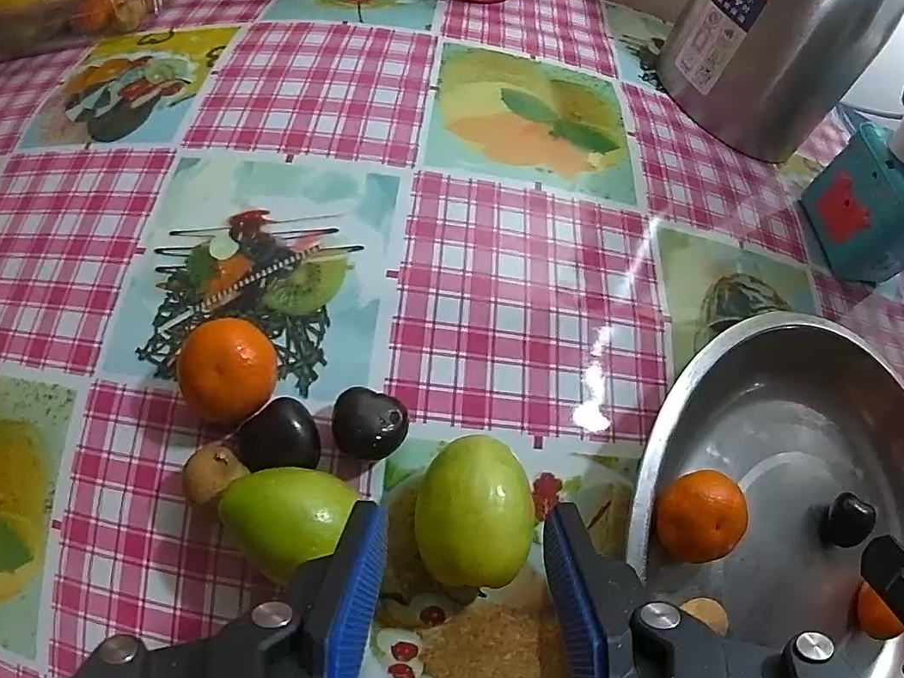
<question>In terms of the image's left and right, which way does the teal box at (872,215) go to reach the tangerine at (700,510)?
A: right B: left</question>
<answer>B</answer>
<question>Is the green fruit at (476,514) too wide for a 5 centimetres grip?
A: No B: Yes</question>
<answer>A</answer>
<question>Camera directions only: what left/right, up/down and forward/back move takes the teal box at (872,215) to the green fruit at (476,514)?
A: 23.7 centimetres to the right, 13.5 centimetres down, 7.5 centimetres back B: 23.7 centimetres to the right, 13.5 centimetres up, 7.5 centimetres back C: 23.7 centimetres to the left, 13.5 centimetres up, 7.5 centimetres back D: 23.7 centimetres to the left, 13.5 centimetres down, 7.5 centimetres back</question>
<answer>D</answer>
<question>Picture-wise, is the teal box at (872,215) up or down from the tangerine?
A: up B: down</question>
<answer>A</answer>
